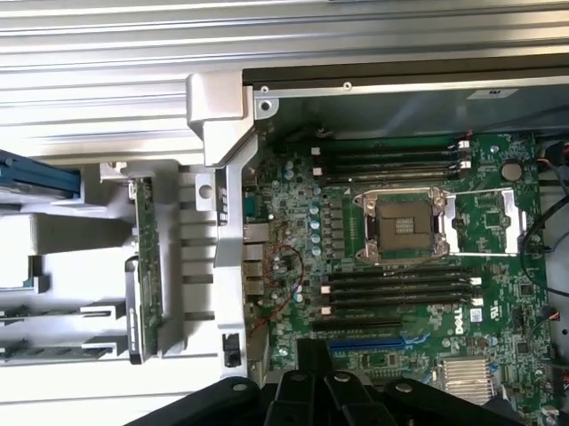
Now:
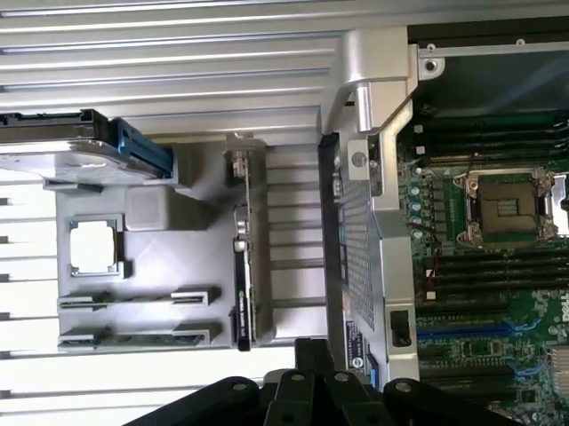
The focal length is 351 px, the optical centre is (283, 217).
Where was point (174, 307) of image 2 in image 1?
[88, 320]
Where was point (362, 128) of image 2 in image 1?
[206, 163]
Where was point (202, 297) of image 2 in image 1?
[110, 312]
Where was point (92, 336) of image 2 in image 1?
[4, 350]
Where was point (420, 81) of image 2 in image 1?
[256, 120]
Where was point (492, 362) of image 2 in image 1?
[389, 373]
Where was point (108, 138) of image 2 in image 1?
out of view
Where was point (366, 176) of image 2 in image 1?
[213, 207]
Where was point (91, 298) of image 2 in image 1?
[3, 313]
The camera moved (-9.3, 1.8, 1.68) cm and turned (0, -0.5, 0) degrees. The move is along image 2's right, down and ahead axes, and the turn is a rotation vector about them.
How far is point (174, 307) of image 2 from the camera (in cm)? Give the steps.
Same point in image 1: (88, 320)
Lens distortion: small
With the camera's turn undone = (88, 320) rotated by (0, 0.5, 0) degrees = (92, 320)
Parallax in x = 92 − 174 = -82 px
Pixels from centre = 92 − 283 = -191 px
Depth = (focal length × move right − pixels from centre × move ahead) / parallax = (351 × (-9.3) − (-191) × 1.68) / (-82) = (-3264.3 − (-320.88)) / (-82) = -2943.42 / (-82) = 35.9 cm
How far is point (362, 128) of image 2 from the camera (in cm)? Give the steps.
Same point in image 1: (206, 163)
Lens distortion: small
With the camera's turn undone = (206, 163) rotated by (0, 0.5, 0) degrees = (209, 163)
Parallax in x = 209 − 362 = -153 px
Pixels from centre = 209 − 283 = -74 px
Depth = (focal length × move right − pixels from centre × move ahead) / parallax = (351 × (-9.3) − (-74) × 1.68) / (-153) = (-3264.3 − (-124.32)) / (-153) = -3139.98 / (-153) = 20.5 cm
